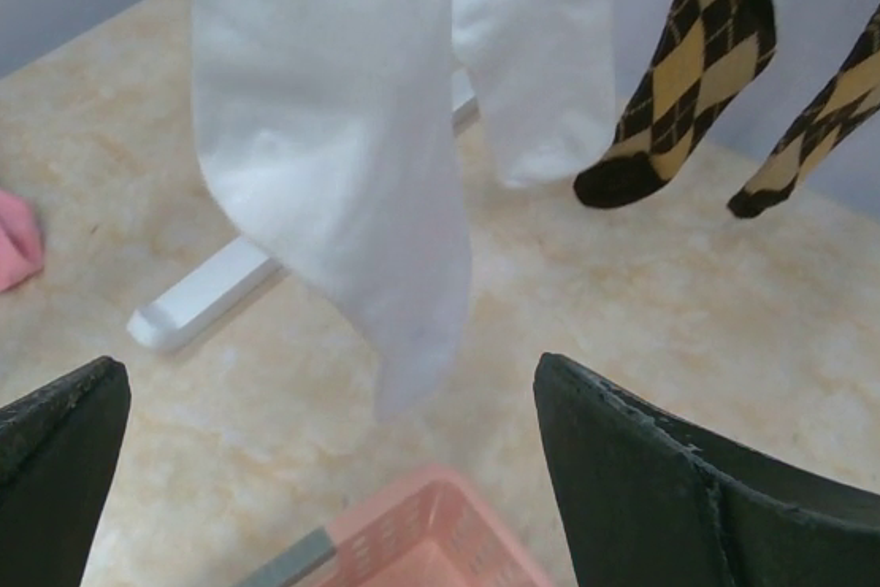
Question: If I rotate the picture 90 degrees clockwise, is the gripper below or above the argyle sock at (715, 46)?
Answer: Above.

Question: Loading items starting from the right side of the image, is the argyle sock at (715, 46) loaded after or before the white sock at (322, 18)?
Answer: Before.

